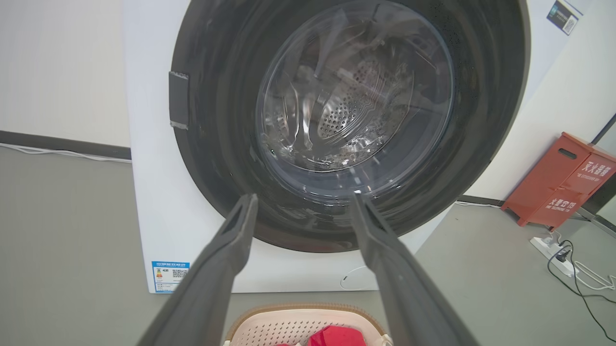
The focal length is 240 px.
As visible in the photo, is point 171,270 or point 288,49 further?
point 171,270

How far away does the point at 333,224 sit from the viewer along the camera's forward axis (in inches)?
17.70

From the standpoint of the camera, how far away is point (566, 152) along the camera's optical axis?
1.275m

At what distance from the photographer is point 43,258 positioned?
20.54 inches

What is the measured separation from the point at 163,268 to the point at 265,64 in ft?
1.356

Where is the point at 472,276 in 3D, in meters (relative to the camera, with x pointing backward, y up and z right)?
(-0.925, -0.378, 0.669)

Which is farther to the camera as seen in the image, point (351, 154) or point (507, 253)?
point (507, 253)

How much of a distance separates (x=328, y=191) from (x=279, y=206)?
0.094 meters

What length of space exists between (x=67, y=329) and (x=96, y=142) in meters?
0.800

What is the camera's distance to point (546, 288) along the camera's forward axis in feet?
3.267

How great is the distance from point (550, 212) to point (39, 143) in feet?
8.625

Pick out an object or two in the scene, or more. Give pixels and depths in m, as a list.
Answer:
- orange-red metal box (560,179): 1.288 m
- white power strip (553,249): 1.180 m

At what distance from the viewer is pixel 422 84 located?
0.367 m

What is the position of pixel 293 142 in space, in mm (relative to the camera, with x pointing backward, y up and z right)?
(-388, 67, -20)

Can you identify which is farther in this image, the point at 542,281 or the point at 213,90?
the point at 542,281

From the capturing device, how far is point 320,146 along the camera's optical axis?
410 millimetres

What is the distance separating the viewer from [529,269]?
3.521ft

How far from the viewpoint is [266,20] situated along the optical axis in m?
0.261
